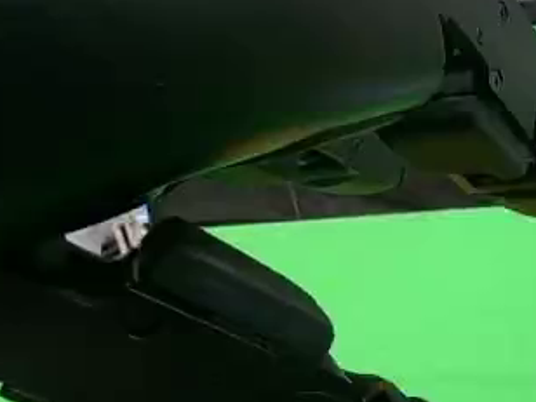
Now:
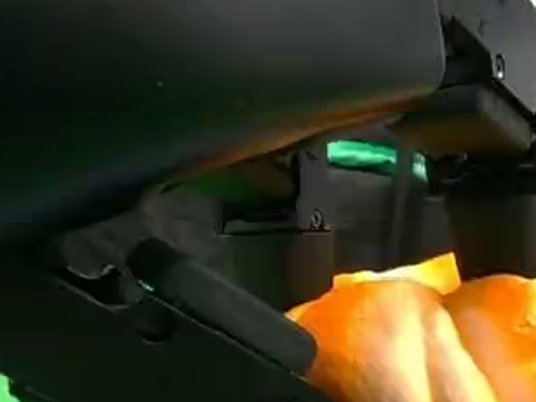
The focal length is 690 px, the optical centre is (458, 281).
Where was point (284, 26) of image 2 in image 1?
on the gripper
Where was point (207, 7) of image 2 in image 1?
on the gripper
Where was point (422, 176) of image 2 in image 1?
out of view
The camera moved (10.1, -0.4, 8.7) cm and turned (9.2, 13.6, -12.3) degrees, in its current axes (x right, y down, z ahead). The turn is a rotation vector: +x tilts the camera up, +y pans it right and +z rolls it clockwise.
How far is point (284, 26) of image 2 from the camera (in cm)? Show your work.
In image 1: it moves with the camera, so can't triangulate
Depth: about 6.9 cm
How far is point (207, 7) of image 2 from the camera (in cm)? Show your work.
In image 1: it moves with the camera, so can't triangulate
Depth: about 6.3 cm
